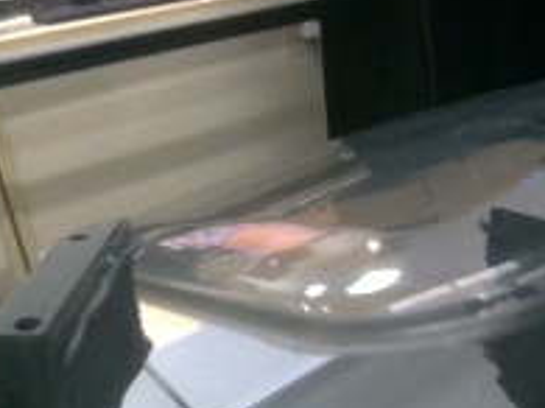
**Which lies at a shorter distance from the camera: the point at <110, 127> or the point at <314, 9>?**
point at <314, 9>

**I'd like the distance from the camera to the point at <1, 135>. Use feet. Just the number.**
4.3

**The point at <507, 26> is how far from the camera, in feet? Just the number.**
4.4

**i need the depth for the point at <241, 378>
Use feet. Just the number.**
0.9

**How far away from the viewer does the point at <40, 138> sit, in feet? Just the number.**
4.5

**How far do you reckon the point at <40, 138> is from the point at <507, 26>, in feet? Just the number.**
3.5

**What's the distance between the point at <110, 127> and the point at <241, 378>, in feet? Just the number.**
4.1

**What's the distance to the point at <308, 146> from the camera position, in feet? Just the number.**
6.1

